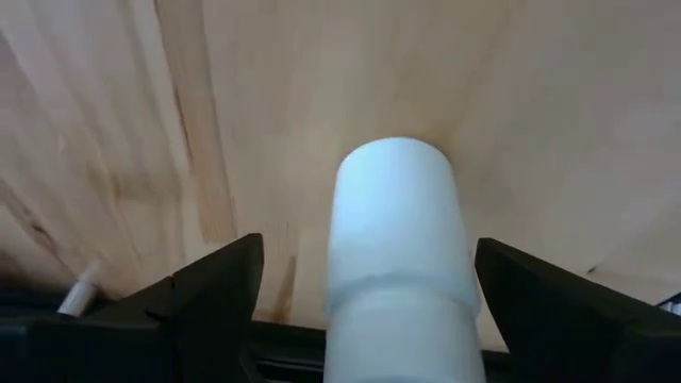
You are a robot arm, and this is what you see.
distance camera the surface at (637, 155)
Options: 0.557 metres | 0.193 metres | 0.114 metres | 0.328 metres
0.114 metres
Tell me how far into the scene the surface at (649, 182) sits, measured from the camera.
Options: 0.488 metres | 0.244 metres | 0.122 metres | 0.061 metres
0.122 metres
What depth would a depth sensor at the camera report for the surface at (643, 229)?
Options: 0.140 metres | 0.076 metres
0.140 metres
how about the surface at (248, 17), is it farther than 0.04 metres from the camera
Options: Yes | No
Yes
Distance of the surface at (71, 131) from the lens?
Options: 0.059 metres | 0.235 metres | 0.030 metres | 0.118 metres
0.118 metres
How far away from the viewer does the surface at (627, 94) sit?
Options: 0.060 metres | 0.099 metres | 0.269 metres | 0.163 metres
0.099 metres
From this vantage point, how far off is the surface at (275, 176)?
Options: 0.129 metres | 0.063 metres
0.129 metres
How far is the surface at (637, 155) located from the surface at (248, 17)?
Options: 0.130 metres | 0.015 metres | 0.063 metres | 0.030 metres
0.130 metres
